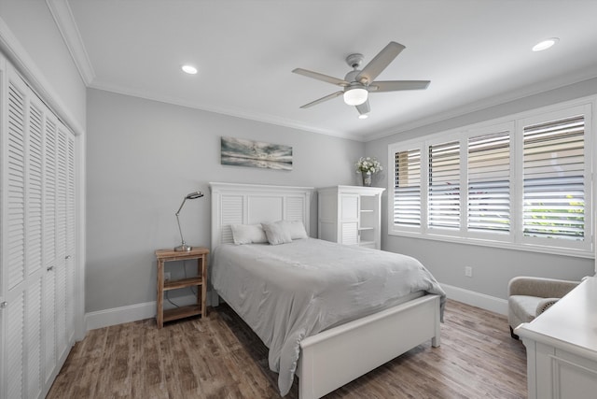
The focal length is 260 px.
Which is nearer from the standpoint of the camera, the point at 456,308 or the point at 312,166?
the point at 456,308

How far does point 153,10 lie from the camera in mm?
1774

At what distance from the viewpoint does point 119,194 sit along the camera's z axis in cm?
288

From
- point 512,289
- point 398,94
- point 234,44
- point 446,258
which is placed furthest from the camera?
point 446,258

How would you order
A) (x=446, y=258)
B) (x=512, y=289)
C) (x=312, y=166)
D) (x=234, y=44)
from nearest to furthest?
(x=234, y=44) < (x=512, y=289) < (x=446, y=258) < (x=312, y=166)

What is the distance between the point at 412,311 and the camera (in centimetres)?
217

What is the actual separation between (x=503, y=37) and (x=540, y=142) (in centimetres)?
147

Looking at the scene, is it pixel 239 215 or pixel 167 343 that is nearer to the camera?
pixel 167 343

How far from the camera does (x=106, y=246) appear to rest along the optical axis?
2.80 meters

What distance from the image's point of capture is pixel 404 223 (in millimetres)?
4250

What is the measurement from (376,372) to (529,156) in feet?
9.32

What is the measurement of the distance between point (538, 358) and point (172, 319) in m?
3.00

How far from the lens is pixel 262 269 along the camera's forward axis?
2152 millimetres

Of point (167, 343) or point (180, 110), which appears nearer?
point (167, 343)

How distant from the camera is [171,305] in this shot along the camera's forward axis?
10.2 feet

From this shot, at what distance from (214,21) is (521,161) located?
344cm

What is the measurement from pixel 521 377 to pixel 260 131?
3.75m

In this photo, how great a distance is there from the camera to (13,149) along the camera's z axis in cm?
132

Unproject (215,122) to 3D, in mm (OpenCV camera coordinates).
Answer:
(-1111, -1030, 3488)

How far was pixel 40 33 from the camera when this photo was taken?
1531mm

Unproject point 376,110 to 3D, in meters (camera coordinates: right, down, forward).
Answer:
(1.09, -1.24, 3.62)

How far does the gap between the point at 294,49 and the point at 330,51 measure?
0.31m

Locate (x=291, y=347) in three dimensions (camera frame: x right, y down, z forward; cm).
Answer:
(-4, 88, 154)
